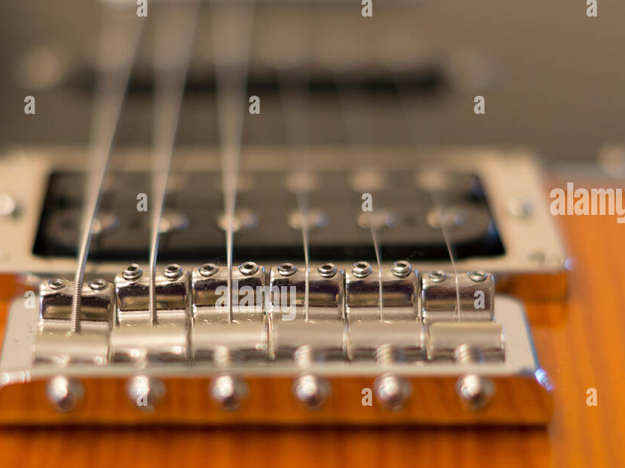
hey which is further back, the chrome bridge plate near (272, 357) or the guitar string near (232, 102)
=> the guitar string
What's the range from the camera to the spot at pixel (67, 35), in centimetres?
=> about 26.8 centimetres
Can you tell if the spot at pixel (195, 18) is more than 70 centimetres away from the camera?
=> no
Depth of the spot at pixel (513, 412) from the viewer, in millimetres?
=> about 192 millimetres
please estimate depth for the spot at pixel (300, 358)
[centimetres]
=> about 19.2 centimetres
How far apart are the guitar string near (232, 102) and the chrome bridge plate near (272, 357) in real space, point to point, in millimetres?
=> about 73 millimetres
